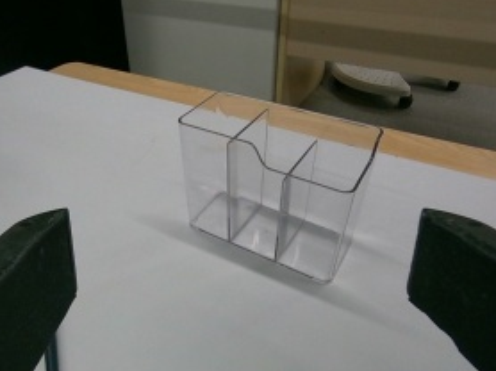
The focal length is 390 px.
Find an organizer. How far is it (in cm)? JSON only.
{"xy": [279, 159], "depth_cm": 30.4}
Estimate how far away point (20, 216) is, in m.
0.355
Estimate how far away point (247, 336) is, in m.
0.251
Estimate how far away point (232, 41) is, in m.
1.548
